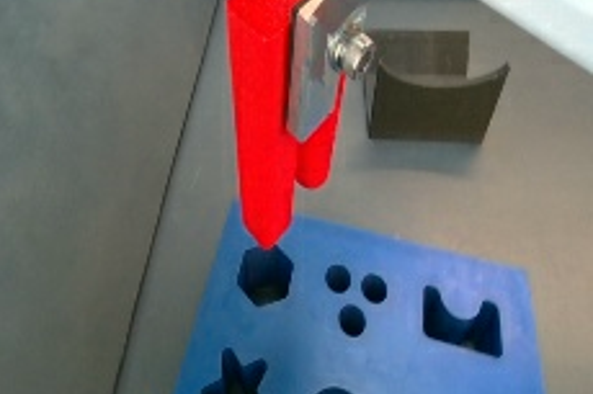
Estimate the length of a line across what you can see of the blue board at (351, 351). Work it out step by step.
Real size ≈ 23.3 cm
Edge pixels: (189, 351), (537, 351)
Size in the image = 537 - 189 = 348 px
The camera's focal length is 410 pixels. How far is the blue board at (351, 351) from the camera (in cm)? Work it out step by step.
Distance = focal length * real size / size in the image = 410 * 23.3 / 348 = 27.5 cm
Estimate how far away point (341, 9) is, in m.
0.10
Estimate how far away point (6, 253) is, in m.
0.29
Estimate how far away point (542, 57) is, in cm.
48.8
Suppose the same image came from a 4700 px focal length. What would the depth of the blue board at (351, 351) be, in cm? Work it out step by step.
Distance = focal length * real size / size in the image = 4700 * 23.3 / 348 = 314.7 cm
